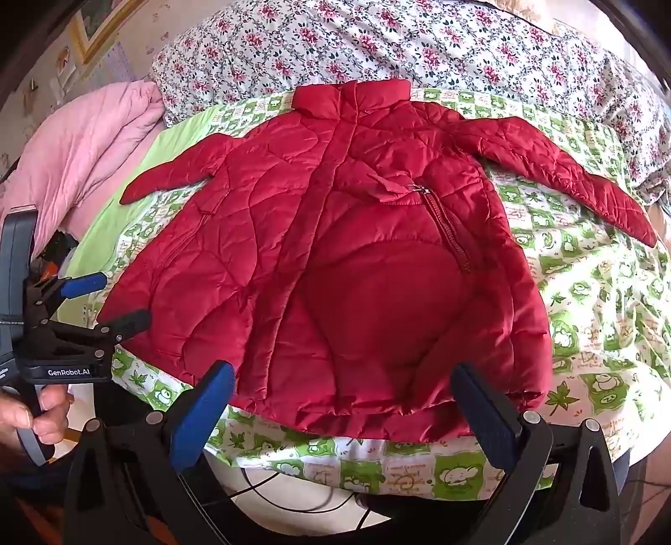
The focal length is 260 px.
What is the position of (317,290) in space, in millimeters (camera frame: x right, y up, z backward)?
(-21, -3, -237)

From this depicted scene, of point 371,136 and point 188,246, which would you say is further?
point 371,136

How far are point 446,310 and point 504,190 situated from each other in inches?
9.83

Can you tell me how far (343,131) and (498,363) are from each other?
47.2 cm

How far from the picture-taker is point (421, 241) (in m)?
0.241

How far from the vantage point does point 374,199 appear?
29.2 centimetres

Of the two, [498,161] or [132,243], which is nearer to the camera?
[498,161]

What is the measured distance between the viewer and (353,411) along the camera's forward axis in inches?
6.74

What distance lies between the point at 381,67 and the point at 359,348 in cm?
62.9

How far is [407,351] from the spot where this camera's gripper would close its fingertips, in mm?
65

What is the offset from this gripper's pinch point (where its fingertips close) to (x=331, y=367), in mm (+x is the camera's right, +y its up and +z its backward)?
(-8, -25, -61)

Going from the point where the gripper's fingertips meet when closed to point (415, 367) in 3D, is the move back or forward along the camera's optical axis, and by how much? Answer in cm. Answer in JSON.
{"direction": "forward", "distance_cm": 3.8}

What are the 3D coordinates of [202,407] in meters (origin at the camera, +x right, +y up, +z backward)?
(-0.052, -0.045, -0.080)

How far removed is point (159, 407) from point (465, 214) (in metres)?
0.435

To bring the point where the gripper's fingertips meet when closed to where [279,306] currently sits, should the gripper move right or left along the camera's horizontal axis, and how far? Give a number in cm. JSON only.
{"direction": "left", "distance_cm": 5.7}

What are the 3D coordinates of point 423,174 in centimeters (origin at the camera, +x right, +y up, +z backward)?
(11.2, 15.1, -31.2)

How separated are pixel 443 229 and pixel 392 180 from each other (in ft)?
0.354

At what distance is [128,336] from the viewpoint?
0.141m

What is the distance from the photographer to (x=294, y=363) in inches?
7.97

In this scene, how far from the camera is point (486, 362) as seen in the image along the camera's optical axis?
12.7cm

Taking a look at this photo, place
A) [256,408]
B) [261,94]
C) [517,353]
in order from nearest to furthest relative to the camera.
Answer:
1. [517,353]
2. [256,408]
3. [261,94]

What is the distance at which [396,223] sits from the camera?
0.261 metres

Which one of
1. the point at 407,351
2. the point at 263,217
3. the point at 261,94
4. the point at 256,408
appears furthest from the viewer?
the point at 261,94

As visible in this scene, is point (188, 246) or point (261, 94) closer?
point (188, 246)

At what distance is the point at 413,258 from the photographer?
0.739 feet

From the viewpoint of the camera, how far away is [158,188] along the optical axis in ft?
1.563

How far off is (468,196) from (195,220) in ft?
1.290
